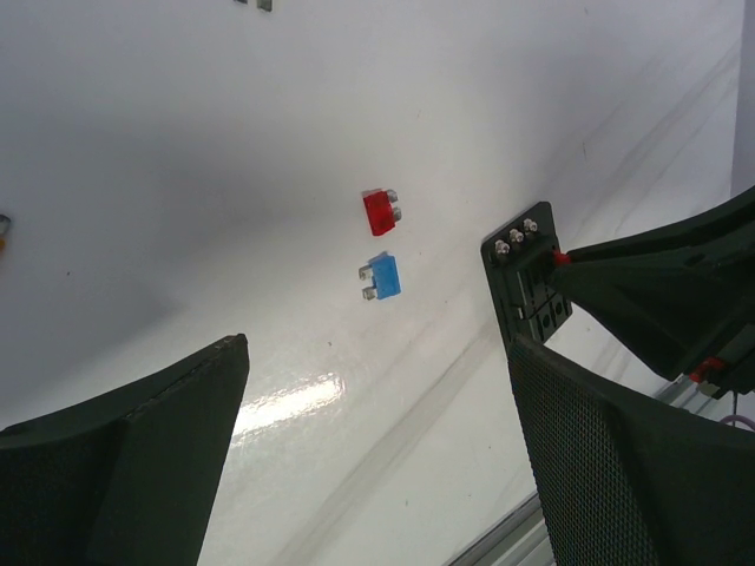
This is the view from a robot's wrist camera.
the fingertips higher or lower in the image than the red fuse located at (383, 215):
lower
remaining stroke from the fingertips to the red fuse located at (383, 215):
8.0 cm
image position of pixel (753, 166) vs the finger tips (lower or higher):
higher
